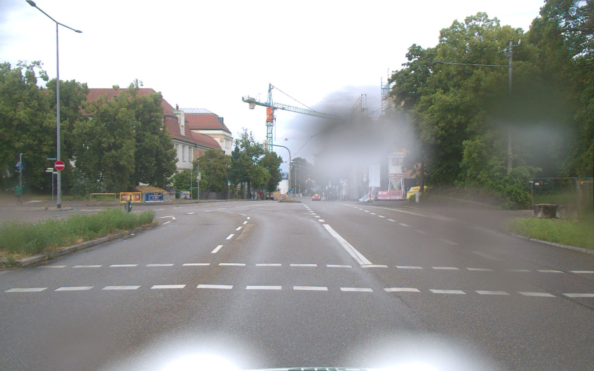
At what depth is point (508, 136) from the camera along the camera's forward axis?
34550mm

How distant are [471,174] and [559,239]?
23.9 metres

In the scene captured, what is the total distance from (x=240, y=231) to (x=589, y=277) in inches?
419

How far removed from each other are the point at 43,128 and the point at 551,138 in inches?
1807

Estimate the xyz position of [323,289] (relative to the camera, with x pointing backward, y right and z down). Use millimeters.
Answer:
(-7455, 325, 1518)

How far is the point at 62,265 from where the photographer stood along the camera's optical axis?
9.84m

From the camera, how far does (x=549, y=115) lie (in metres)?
19.8

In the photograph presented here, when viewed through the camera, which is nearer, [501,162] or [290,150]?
[501,162]

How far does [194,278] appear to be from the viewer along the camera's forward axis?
809 centimetres

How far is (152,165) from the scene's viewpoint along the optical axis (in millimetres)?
58277

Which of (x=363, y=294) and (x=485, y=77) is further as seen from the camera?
(x=485, y=77)

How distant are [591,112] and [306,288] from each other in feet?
44.1

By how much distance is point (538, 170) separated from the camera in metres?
40.8

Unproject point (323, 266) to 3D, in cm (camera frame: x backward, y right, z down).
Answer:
(-952, 41, 153)

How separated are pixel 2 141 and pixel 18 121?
509 cm

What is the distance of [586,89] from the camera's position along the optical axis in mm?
16786

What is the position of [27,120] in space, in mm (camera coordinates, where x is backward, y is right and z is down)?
(-48543, -26664, -5758)

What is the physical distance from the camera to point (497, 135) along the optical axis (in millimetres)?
35569

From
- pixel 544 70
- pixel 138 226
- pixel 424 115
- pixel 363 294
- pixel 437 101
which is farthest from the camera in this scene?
pixel 424 115

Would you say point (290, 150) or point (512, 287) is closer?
point (512, 287)

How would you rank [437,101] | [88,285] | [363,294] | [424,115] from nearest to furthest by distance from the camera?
1. [363,294]
2. [88,285]
3. [437,101]
4. [424,115]

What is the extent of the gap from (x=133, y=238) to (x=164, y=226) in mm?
4183

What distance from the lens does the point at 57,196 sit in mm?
54253
